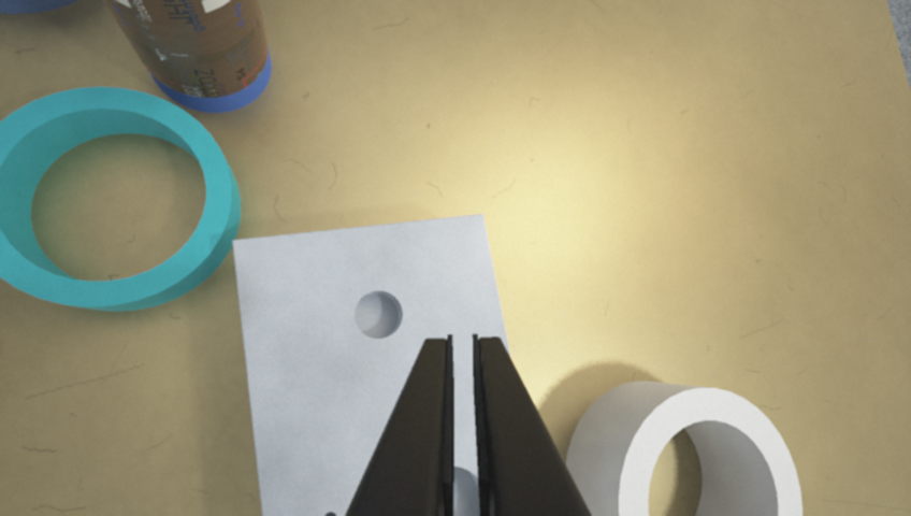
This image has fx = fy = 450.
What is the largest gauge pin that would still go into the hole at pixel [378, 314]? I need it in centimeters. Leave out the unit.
2.1
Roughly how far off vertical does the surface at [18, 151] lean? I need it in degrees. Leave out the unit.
1
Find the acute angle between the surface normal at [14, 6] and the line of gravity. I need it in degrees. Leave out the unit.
90
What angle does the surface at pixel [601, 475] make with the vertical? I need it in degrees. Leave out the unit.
0
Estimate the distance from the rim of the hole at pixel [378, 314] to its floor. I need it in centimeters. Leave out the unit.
1.1
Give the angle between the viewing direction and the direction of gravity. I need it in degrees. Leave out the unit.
19
